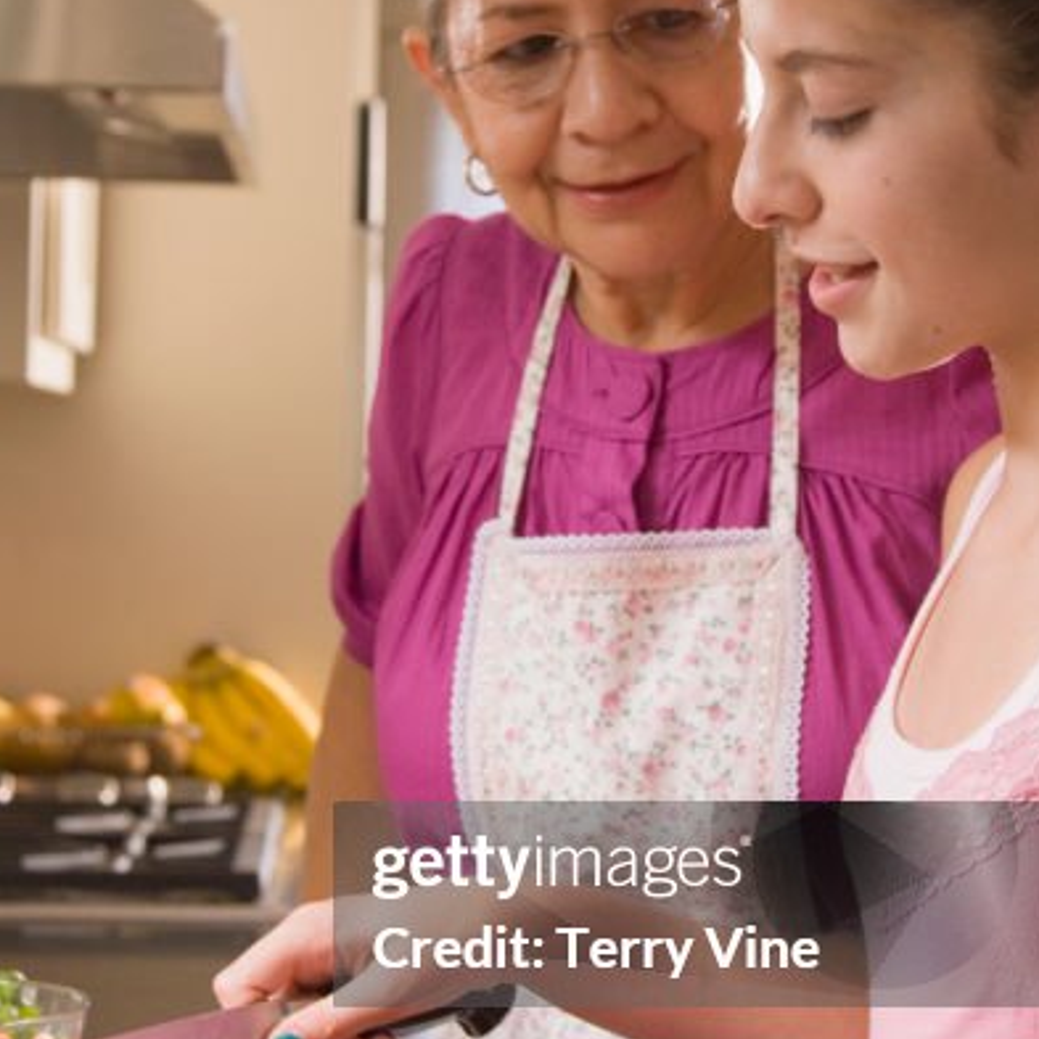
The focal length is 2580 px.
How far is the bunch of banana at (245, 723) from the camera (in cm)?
285.0
